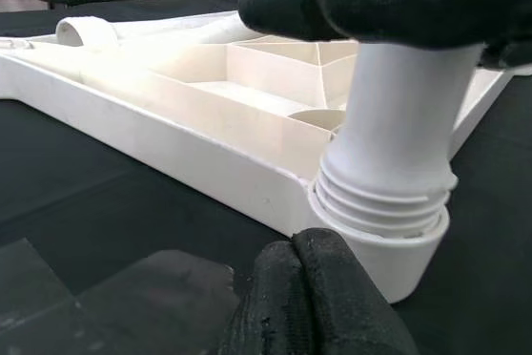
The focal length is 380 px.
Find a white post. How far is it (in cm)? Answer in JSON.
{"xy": [385, 182], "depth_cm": 12.4}
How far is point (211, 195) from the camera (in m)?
0.189
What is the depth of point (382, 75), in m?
0.107
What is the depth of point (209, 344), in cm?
12.7
